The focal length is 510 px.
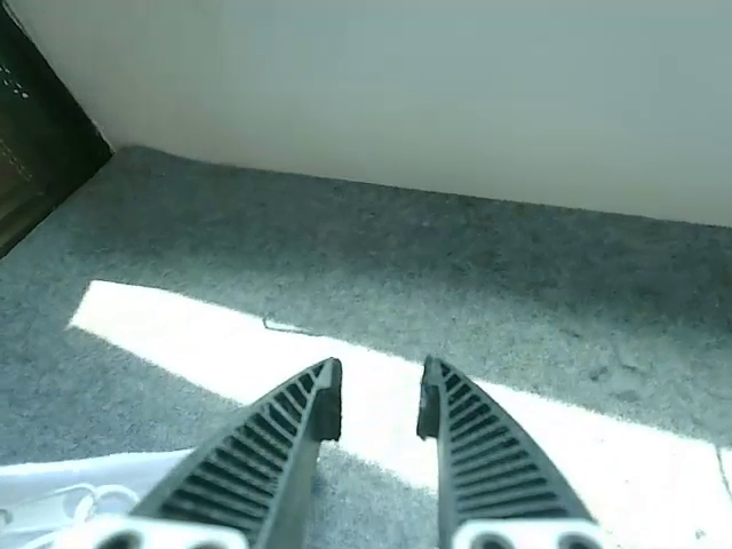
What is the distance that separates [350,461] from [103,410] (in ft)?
0.67

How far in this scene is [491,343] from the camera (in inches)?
13.36

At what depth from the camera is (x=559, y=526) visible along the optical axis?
0.07 m

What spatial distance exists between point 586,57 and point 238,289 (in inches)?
12.04

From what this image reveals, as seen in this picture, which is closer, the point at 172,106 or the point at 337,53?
the point at 337,53

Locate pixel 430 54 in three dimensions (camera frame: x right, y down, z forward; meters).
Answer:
(0.035, -0.149, 0.349)

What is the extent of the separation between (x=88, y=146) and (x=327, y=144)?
13.71 inches

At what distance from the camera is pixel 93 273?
0.50 m

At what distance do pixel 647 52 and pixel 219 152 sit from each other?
41.6 centimetres

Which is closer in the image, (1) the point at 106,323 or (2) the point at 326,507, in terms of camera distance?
(2) the point at 326,507

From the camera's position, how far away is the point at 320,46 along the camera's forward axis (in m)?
0.38

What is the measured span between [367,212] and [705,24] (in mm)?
270

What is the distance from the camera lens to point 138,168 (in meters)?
0.60

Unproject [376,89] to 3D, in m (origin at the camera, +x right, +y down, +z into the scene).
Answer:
(-0.001, -0.141, 0.392)

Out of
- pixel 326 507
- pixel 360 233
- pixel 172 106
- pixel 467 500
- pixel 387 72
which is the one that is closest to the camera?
pixel 467 500

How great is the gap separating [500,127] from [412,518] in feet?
0.86

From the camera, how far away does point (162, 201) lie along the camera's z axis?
1.795 ft

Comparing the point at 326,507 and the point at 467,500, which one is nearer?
the point at 467,500

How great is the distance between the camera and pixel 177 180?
567 mm

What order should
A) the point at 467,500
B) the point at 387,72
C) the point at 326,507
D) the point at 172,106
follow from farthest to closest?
the point at 172,106 > the point at 387,72 > the point at 326,507 > the point at 467,500

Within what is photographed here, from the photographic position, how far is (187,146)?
1.873ft

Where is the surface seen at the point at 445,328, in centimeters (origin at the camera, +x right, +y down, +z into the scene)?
(4.6, 3.7, 35.6)

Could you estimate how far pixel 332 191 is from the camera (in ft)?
1.59
